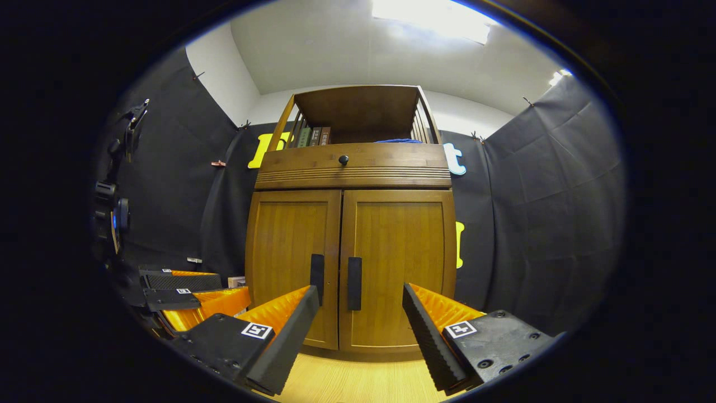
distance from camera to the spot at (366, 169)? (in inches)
Roughly 18.1 inches.

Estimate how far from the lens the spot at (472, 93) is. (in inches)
Roughly 64.5 inches.

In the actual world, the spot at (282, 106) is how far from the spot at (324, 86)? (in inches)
Roughly 26.7 inches.

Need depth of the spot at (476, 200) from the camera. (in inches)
Roughly 39.6 inches.

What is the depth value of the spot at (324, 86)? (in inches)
Roughly 75.4 inches.

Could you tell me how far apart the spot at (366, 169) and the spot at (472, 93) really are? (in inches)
Roughly 101.1 inches.

